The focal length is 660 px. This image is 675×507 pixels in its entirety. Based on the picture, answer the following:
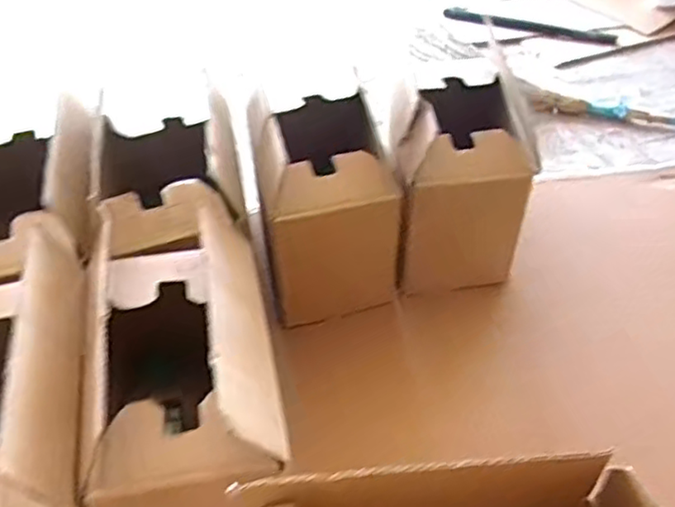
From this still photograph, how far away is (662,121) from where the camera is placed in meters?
2.441

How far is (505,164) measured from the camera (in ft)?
2.185

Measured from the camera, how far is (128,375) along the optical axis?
1.899 feet

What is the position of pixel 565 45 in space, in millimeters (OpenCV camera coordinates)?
(939, -851, 2712)

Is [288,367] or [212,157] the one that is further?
[288,367]

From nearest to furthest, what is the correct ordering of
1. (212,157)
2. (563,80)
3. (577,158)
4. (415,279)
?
(212,157), (415,279), (577,158), (563,80)

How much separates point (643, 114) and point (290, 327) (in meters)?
2.189

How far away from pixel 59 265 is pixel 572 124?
2.295 metres

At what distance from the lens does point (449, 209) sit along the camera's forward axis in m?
0.700

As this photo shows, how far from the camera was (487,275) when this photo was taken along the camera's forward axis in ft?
2.425

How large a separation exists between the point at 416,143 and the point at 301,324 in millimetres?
229

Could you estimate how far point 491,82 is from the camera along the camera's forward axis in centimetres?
77.5

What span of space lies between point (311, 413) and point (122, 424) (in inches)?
10.98

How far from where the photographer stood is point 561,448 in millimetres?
1260

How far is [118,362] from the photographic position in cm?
57.7

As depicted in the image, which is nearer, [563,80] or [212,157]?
[212,157]

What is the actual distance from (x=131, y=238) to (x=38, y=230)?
0.086 metres

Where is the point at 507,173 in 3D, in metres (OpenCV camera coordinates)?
(0.173, -0.081, 0.665)

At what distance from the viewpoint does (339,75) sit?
2515 mm

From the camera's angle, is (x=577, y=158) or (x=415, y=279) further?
(x=577, y=158)

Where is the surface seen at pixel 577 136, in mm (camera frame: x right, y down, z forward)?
(890, -431, 2416)

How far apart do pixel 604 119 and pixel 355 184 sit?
2.180 meters

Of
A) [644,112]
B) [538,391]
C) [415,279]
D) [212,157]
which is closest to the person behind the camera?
[212,157]
